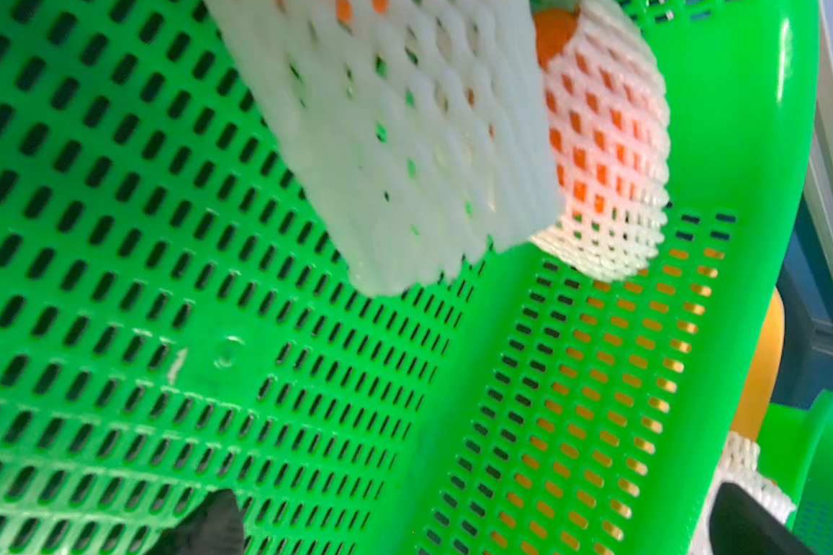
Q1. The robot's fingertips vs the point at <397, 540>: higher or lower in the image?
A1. The robot's fingertips are higher in the image.

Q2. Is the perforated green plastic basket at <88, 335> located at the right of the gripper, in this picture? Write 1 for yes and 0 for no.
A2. 0

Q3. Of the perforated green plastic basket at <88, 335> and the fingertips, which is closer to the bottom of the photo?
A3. The fingertips are closer to the bottom edge than the perforated green plastic basket at <88, 335>.

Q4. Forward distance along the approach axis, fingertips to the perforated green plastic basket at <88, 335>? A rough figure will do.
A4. About 4 cm along the axis.

